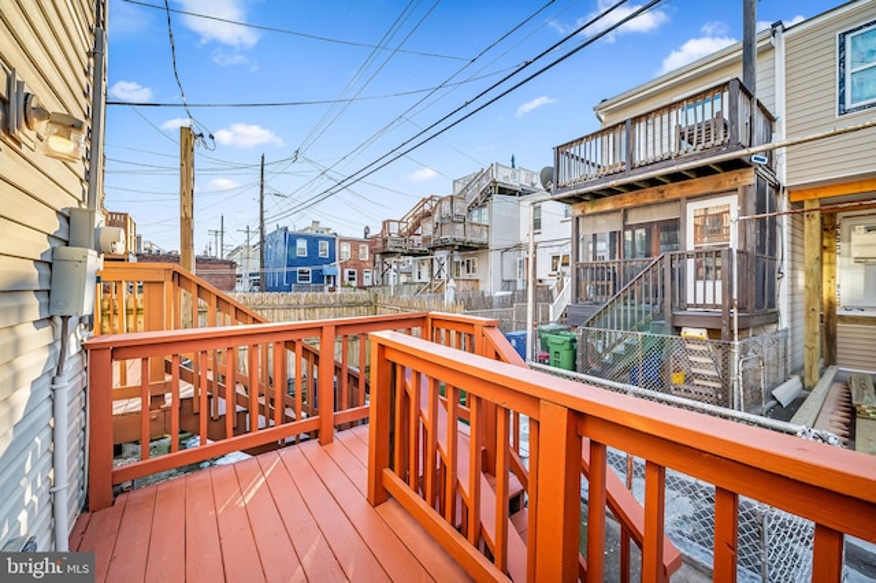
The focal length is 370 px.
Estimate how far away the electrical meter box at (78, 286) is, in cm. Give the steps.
Endpoints: (74, 246), (74, 317)
Physical size ≈ 31.3 cm
Size in the image = 317 - 246 = 71 px
Distance from the camera = focal length × physical size / size in the image = 370 × 31.3 / 71 = 163.1 cm
